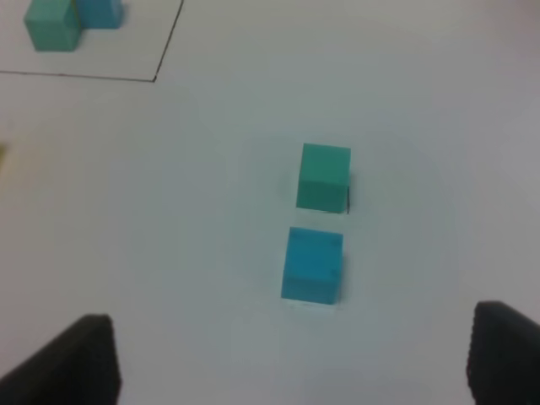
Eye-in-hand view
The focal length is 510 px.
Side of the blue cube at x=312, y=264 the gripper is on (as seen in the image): left
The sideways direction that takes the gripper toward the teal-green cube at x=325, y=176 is right.
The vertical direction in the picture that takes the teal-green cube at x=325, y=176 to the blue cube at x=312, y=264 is down.
